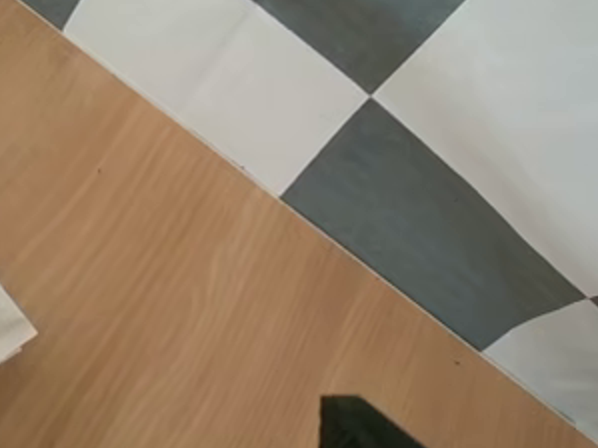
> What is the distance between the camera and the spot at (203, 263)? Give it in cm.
40.0 centimetres
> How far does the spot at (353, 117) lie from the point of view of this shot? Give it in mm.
419 millimetres
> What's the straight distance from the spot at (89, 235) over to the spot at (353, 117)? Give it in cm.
15.3 centimetres
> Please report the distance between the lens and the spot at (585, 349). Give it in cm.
45.3 centimetres
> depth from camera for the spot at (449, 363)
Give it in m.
0.464 metres
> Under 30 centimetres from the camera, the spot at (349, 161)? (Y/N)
N
